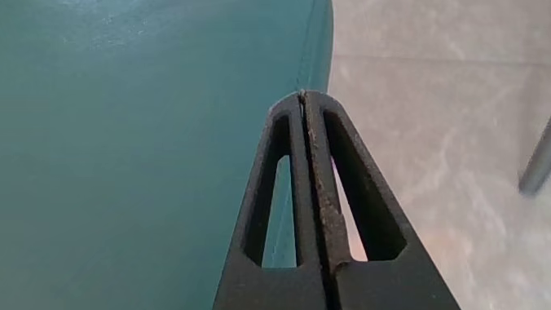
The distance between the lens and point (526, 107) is 1050 millimeters.
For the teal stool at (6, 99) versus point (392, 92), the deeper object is point (392, 92).
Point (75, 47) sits 238 millimeters from the camera.
